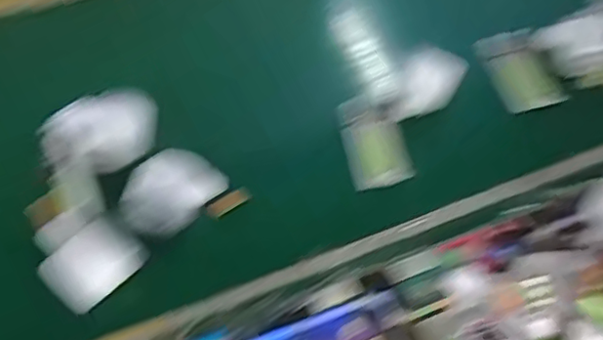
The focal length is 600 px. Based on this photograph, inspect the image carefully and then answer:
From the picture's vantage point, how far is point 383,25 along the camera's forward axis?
1.063 metres

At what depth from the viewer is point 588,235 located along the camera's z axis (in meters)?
0.575

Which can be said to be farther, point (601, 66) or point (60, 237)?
point (601, 66)

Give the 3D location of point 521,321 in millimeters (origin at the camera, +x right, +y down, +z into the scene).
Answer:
(181, 125, 492)

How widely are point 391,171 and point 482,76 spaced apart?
0.174 metres

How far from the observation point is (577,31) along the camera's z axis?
0.689m

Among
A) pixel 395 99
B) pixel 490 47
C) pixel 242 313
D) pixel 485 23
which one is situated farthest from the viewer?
pixel 485 23

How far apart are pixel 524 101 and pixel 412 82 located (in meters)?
0.145

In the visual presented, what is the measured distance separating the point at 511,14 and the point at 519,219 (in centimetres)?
52.4

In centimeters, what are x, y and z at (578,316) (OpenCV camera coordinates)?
(23.1, 12.2, 50.0)

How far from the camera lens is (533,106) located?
2.217ft

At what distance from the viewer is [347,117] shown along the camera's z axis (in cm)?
64.4

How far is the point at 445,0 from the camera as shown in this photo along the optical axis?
1020 millimetres

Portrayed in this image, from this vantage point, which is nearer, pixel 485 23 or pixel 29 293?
pixel 29 293

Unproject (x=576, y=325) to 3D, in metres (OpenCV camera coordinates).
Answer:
(0.222, 0.126, 0.484)

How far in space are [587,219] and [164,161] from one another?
41.1 cm

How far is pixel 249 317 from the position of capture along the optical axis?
0.533 metres

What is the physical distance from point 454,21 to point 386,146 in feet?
1.654

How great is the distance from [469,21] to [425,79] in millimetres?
459

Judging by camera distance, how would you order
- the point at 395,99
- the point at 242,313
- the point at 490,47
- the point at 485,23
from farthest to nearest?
the point at 485,23 → the point at 490,47 → the point at 395,99 → the point at 242,313

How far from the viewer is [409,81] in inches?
24.85

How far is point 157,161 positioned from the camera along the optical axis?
1.827ft

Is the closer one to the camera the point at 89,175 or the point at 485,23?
the point at 89,175
